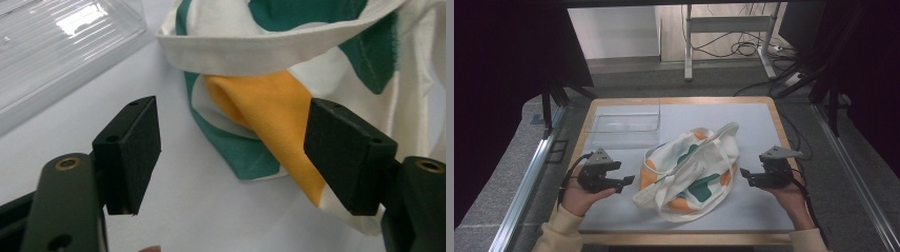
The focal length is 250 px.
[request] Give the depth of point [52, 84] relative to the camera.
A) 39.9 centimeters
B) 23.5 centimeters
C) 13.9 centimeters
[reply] B
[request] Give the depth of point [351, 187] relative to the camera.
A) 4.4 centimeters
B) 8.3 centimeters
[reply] B
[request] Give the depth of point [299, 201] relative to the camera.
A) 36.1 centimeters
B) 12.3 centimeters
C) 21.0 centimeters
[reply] C
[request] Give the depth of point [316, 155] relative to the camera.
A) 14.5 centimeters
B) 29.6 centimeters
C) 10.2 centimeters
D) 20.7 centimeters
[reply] C
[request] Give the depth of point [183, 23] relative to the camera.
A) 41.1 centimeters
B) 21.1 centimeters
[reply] B
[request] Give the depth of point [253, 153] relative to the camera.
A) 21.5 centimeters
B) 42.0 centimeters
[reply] A
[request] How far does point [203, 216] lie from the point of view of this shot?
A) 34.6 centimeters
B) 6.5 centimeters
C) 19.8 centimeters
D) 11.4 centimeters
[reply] C
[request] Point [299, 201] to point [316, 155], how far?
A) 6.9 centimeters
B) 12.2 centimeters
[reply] B
